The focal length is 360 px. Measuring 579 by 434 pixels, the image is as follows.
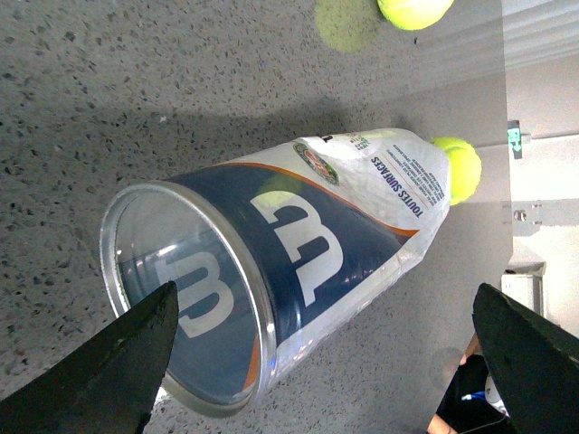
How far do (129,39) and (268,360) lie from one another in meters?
0.13

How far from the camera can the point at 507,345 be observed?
0.285ft

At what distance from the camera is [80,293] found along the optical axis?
124mm

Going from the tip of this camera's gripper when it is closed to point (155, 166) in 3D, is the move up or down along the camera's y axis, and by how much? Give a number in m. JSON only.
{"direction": "up", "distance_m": 0.044}

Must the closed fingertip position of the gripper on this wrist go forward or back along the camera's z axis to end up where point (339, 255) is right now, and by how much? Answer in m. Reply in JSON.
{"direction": "forward", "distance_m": 0.022}

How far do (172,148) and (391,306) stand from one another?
0.847 feet

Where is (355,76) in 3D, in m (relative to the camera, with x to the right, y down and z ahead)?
(0.052, -0.116, 0.286)

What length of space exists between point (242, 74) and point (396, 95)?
21.7cm

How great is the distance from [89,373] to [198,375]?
63 millimetres

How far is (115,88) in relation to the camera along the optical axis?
13.4 cm

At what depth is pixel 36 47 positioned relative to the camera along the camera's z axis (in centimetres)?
11.4

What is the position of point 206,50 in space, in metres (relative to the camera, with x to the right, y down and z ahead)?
(-0.038, -0.080, 0.168)

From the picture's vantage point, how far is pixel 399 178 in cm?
19.1

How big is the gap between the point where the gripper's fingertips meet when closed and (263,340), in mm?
20

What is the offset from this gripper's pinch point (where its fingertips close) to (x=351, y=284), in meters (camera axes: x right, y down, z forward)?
(0.013, 0.000, 0.024)

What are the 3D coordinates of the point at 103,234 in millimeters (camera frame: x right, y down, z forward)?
(-64, 4, 123)

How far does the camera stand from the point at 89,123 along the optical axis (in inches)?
4.97

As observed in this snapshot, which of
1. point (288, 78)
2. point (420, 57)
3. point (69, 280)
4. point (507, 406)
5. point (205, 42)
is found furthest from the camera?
point (420, 57)

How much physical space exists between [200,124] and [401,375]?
313 mm

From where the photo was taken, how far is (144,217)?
0.411ft

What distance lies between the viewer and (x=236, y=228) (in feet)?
0.31

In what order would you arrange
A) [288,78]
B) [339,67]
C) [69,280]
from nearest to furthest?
1. [69,280]
2. [288,78]
3. [339,67]

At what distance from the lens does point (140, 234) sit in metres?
0.13

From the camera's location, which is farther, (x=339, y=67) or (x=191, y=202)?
(x=339, y=67)

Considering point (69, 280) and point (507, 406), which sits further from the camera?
point (69, 280)

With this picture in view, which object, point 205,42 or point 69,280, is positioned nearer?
point 69,280

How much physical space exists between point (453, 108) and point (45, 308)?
564mm
